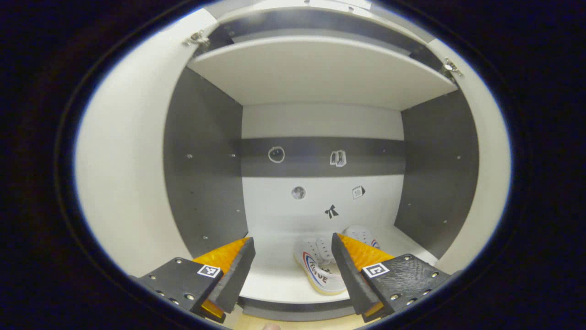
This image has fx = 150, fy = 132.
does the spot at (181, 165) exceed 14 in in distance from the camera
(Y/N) N
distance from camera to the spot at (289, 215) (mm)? 392 mm
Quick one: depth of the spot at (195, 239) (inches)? 7.0 in
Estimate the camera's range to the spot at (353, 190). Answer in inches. 15.0 in
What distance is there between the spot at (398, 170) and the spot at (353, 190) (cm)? 17.4 cm
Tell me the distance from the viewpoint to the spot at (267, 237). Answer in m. 0.399 m
